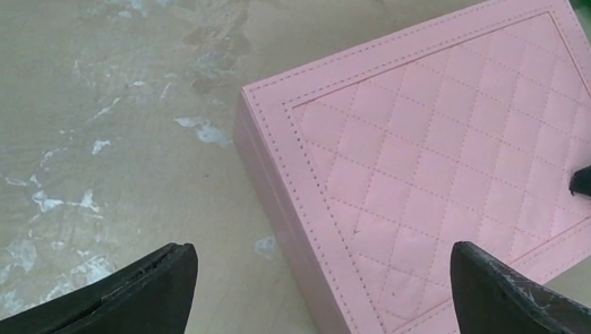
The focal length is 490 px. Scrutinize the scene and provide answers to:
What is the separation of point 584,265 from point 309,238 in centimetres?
28.3

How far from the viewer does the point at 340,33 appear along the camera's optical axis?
39.1 cm

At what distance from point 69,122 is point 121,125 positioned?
0.033m

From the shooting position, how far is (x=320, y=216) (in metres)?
0.256

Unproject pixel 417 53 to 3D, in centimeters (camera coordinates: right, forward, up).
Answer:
(7.2, 28.1, 6.7)

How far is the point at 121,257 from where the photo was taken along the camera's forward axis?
33.7cm

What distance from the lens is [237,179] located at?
0.358m

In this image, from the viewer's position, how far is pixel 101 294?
10.2 cm

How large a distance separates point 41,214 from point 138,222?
0.060 m

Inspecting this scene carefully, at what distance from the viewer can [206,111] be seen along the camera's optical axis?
36.3 centimetres

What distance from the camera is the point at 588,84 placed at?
0.298m

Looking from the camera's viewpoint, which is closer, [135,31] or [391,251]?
[391,251]

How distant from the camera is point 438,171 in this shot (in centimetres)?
27.2

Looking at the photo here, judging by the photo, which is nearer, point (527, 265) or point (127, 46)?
point (527, 265)

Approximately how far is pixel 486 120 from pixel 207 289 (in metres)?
0.215

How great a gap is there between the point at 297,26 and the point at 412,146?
6.49 inches

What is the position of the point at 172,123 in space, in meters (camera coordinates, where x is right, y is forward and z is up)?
(-0.086, 0.357, 0.031)

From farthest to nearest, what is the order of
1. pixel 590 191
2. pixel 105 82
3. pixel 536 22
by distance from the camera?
pixel 105 82
pixel 536 22
pixel 590 191

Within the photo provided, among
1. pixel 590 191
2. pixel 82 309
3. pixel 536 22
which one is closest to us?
pixel 82 309

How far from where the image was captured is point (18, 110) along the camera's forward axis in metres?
0.343

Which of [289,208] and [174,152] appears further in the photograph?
[174,152]

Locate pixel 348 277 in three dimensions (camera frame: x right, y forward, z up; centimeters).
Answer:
(2.8, 25.2, -5.8)

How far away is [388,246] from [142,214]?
17.6cm
